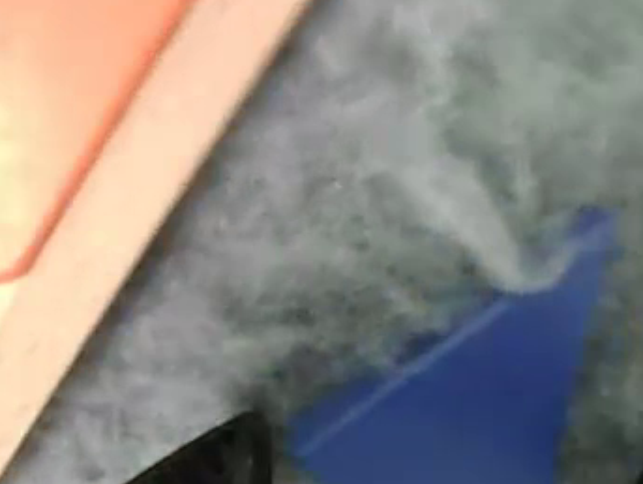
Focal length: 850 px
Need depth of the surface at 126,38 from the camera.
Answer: Estimated at 91 millimetres.
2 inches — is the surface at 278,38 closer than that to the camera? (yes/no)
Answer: no
